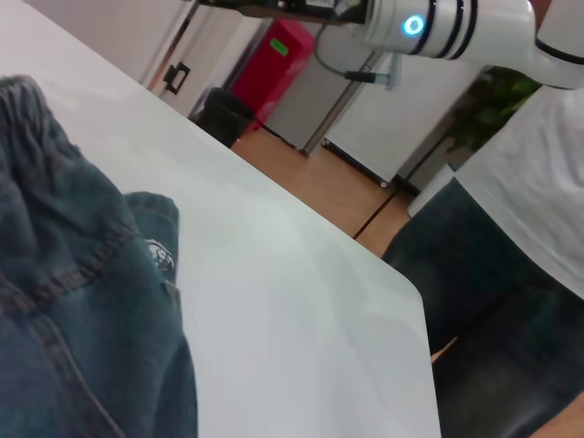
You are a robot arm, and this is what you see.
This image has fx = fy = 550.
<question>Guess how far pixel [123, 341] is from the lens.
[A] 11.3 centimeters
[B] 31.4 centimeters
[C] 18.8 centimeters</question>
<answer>[B] 31.4 centimeters</answer>
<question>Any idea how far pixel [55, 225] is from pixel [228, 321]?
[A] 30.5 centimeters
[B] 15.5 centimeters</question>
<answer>[B] 15.5 centimeters</answer>
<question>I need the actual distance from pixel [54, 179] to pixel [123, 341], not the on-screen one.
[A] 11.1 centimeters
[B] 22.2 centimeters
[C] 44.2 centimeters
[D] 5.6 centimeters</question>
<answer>[A] 11.1 centimeters</answer>
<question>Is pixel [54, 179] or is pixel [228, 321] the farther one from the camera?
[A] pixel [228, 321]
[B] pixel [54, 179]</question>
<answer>[A] pixel [228, 321]</answer>
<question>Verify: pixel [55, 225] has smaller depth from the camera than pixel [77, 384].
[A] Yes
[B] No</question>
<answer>[B] No</answer>
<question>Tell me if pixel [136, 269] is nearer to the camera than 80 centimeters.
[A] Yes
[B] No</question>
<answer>[A] Yes</answer>
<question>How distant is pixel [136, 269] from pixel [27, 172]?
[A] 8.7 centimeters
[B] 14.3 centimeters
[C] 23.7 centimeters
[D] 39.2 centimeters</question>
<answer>[A] 8.7 centimeters</answer>
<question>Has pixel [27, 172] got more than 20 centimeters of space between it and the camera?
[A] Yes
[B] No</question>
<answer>[A] Yes</answer>
